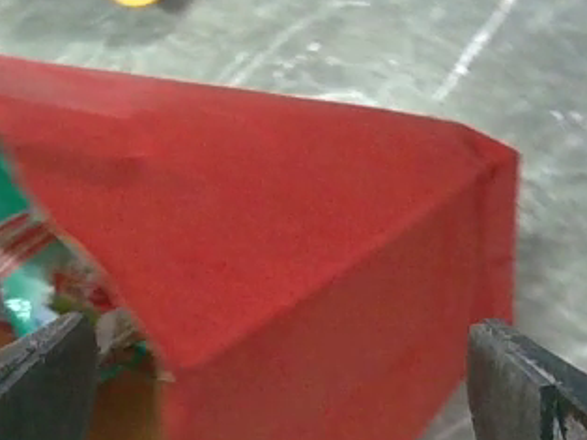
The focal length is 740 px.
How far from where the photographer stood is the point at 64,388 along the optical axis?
0.418 ft

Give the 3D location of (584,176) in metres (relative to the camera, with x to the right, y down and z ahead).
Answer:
(0.165, -0.024, 0.412)

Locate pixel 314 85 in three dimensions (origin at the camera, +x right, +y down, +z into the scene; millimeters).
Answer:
(15, -91, 503)

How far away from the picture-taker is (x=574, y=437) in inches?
3.39

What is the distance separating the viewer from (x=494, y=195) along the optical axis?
1.187 feet

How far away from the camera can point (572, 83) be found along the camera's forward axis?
1.415ft

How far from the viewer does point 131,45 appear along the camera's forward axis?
1.911 ft

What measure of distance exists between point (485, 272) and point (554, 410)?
280 millimetres

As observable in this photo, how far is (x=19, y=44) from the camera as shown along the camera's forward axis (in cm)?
63.5

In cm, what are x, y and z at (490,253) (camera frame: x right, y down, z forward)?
(9.9, 1.7, 36.6)

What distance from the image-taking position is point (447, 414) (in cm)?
40.5

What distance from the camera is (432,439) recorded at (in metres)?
0.403

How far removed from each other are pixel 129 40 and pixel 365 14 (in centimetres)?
19.6

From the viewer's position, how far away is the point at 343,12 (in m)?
0.512
